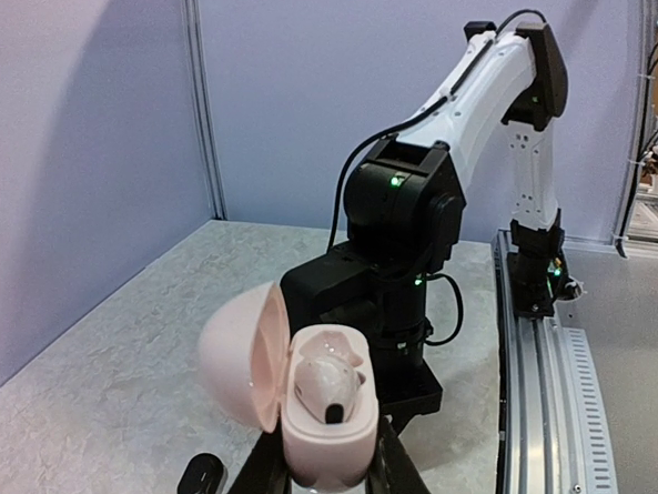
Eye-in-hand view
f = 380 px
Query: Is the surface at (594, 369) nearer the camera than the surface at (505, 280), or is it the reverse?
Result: The surface at (594, 369)
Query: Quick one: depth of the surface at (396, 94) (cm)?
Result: 75 centimeters
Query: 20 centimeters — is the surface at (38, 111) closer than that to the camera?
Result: No
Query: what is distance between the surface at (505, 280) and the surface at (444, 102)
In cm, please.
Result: 45 centimeters
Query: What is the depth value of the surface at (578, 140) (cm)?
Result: 65 centimeters
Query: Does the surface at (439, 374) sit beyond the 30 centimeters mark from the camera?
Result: Yes
